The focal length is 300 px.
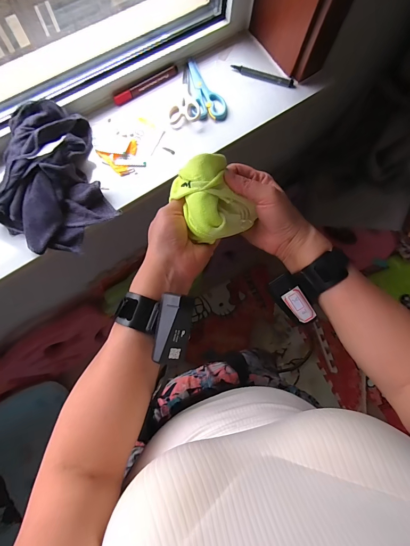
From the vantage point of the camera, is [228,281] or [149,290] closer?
[149,290]

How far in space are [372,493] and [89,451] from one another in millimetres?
226

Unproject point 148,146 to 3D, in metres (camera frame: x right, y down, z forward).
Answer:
(-0.095, -0.213, 0.501)

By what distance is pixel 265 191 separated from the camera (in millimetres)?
339

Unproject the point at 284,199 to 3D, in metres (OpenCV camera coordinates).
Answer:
(0.094, -0.086, 0.350)

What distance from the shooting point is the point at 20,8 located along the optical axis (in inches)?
37.20

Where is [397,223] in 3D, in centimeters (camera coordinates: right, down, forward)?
(56.5, -14.5, 87.2)

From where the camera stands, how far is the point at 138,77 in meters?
0.52

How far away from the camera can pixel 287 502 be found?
0.588 feet

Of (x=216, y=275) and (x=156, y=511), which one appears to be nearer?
(x=156, y=511)

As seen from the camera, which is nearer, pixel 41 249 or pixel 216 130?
pixel 41 249

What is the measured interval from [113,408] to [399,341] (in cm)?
30.6

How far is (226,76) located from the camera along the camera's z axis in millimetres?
537

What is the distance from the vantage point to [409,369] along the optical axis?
1.040ft

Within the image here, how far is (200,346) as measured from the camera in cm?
135.9

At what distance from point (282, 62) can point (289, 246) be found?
39.0 centimetres

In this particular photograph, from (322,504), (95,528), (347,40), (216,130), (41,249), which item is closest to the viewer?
(322,504)

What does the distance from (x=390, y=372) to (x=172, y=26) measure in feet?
2.11

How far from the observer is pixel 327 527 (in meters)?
0.16

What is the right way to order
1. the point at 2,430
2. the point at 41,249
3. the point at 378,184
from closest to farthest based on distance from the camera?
the point at 41,249, the point at 378,184, the point at 2,430

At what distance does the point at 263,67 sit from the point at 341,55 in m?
0.34

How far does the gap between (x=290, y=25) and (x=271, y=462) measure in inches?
24.02

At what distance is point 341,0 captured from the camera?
1.383ft
